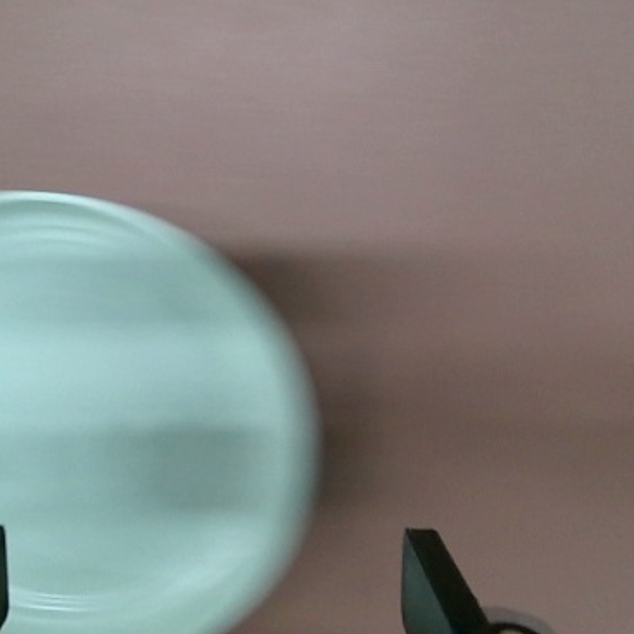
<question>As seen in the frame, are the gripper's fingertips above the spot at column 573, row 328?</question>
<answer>Nope</answer>
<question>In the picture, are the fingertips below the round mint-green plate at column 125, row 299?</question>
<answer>Yep</answer>
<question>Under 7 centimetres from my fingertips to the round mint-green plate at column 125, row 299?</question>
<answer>Nope</answer>
